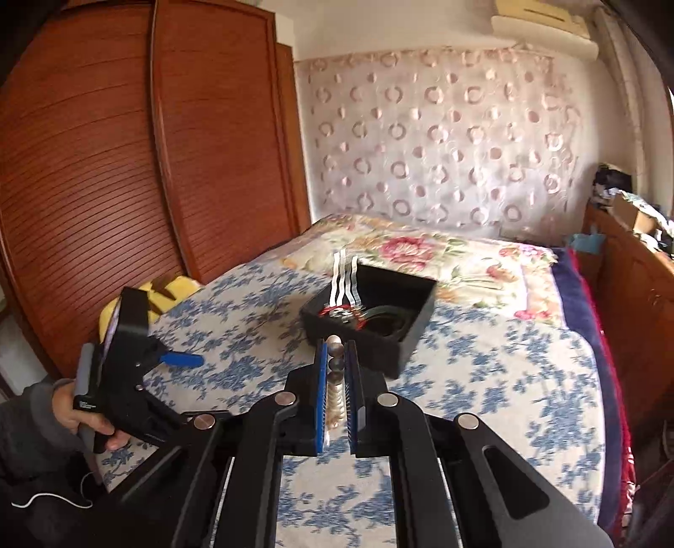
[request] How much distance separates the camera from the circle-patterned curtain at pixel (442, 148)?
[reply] 65.4 inches
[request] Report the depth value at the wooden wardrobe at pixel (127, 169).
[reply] 24.3 inches
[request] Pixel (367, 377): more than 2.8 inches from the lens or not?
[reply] yes
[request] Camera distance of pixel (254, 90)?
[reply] 38.4 inches
